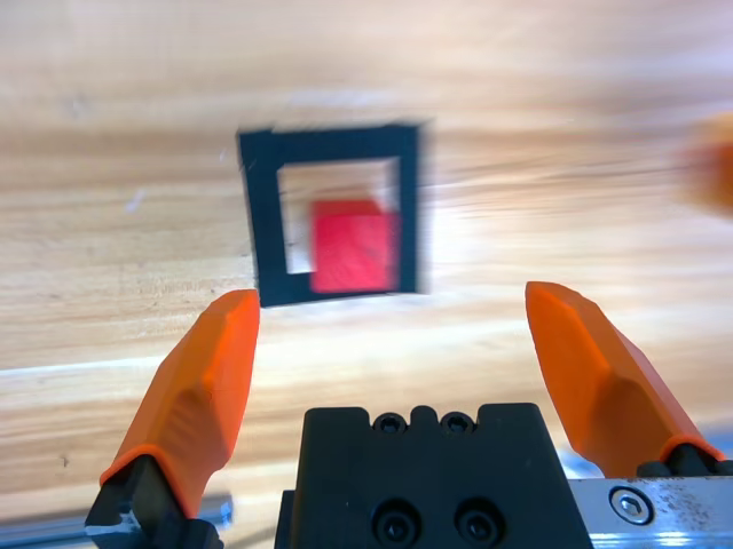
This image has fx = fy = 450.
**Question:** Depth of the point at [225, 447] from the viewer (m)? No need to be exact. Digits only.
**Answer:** 0.10

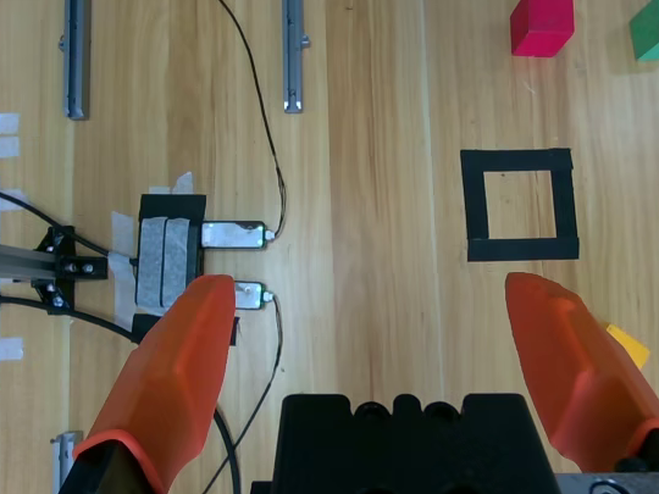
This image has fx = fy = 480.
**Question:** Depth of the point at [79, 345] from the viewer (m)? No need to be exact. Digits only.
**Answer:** 0.41

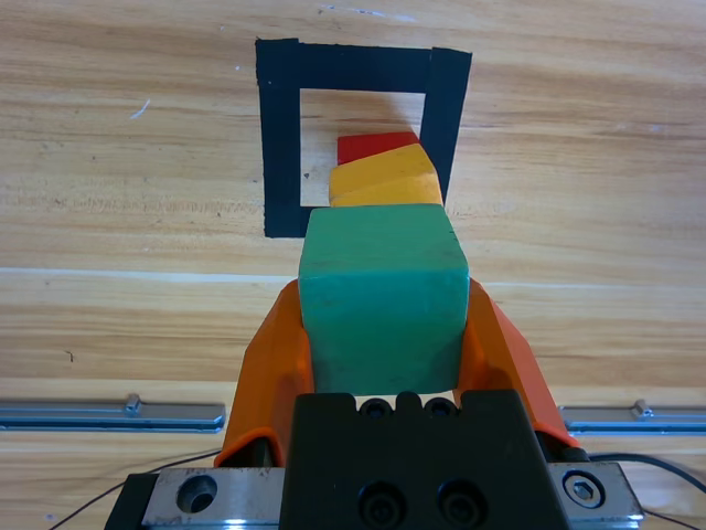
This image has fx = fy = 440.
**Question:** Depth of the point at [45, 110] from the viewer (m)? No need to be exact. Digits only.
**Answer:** 0.21

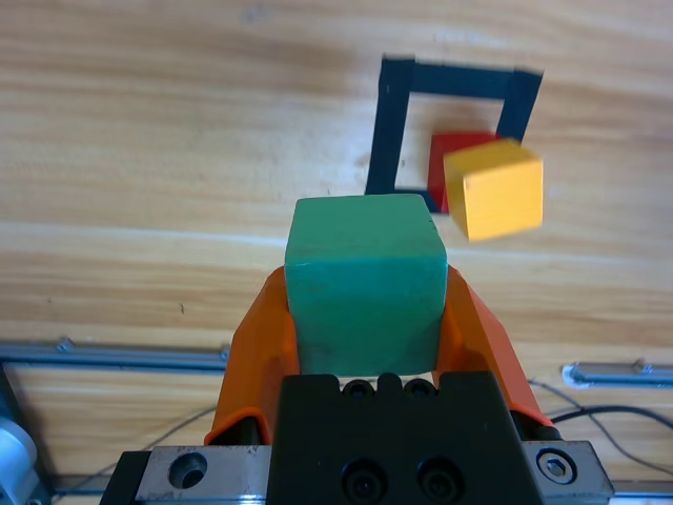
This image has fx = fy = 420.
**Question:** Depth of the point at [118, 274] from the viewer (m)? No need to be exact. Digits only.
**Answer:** 0.32

